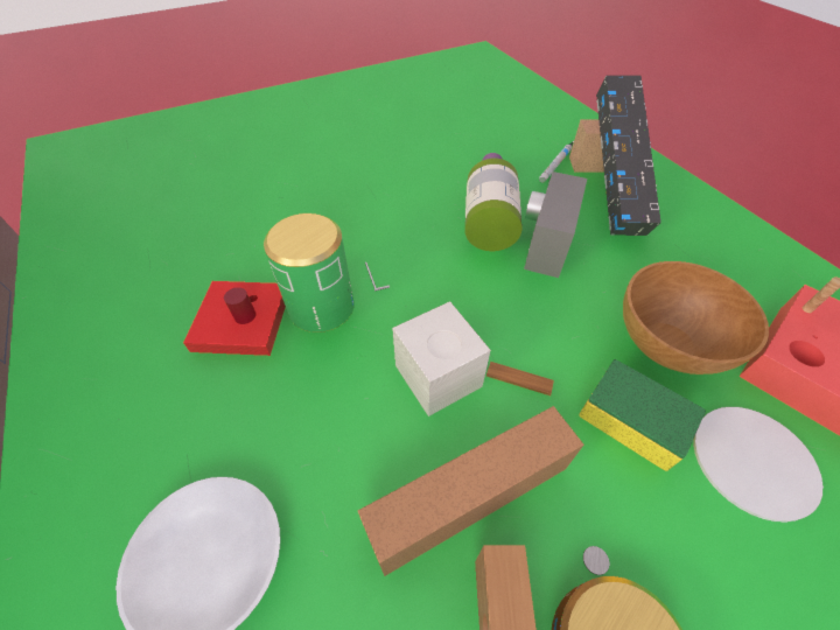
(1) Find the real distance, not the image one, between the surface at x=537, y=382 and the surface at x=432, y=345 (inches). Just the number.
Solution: 5
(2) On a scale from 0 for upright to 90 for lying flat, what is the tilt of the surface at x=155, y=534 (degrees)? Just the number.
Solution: 43
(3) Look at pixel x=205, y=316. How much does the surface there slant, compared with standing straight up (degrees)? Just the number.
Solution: 90
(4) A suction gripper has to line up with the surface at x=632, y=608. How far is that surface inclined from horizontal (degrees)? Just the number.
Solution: 0
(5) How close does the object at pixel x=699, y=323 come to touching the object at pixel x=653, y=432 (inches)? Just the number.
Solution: 1
